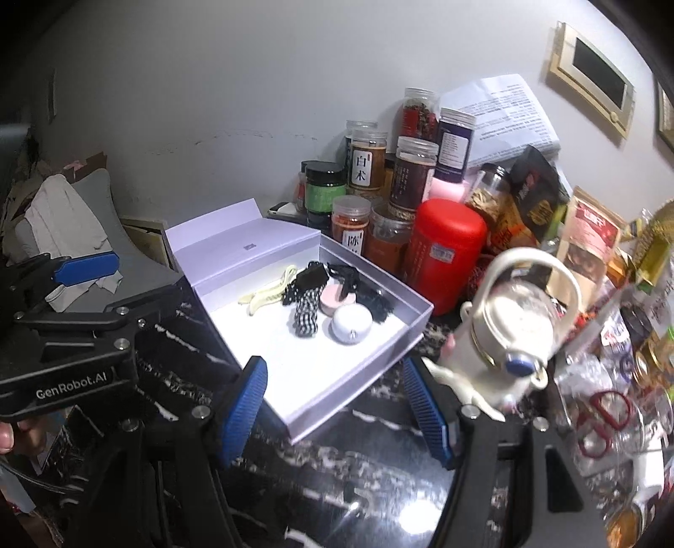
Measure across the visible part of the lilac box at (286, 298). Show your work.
Physical size ≈ 22.7 cm
Edge pixels: (224, 341), (353, 253)
Size in pixels = √((353 − 224)² + (341 − 253)²) = 156 px
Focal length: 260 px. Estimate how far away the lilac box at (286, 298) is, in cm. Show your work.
Distance = focal length × physical size ÷ size in pixels = 260 × 22.7 ÷ 156 = 37.8 cm
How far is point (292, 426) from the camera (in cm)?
20.3
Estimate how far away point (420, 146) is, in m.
0.29
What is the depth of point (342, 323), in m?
0.31
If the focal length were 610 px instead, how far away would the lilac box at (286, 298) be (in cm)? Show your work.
Distance = focal length × physical size ÷ size in pixels = 610 × 22.7 ÷ 156 = 88.8 cm
